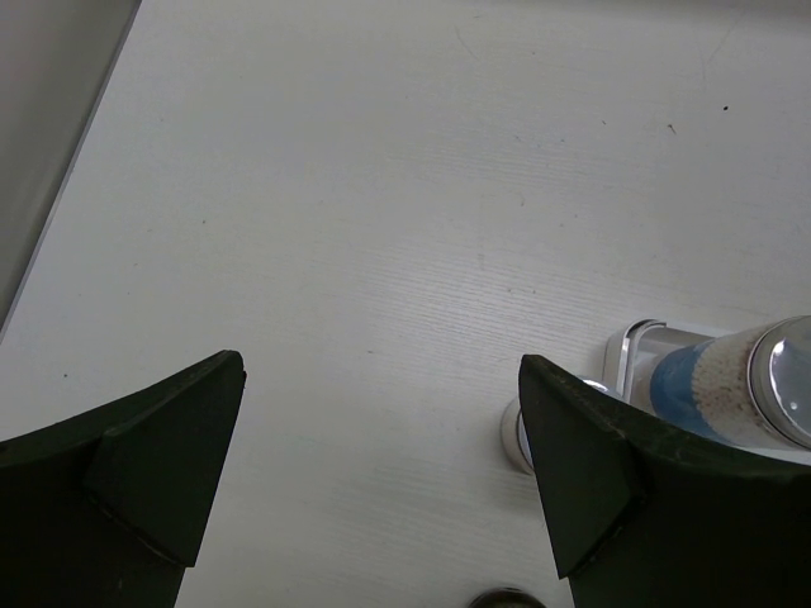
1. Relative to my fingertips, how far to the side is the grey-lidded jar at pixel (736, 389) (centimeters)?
Right 15.9 cm
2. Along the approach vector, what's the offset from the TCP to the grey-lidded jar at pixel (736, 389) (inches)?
~1.3 in
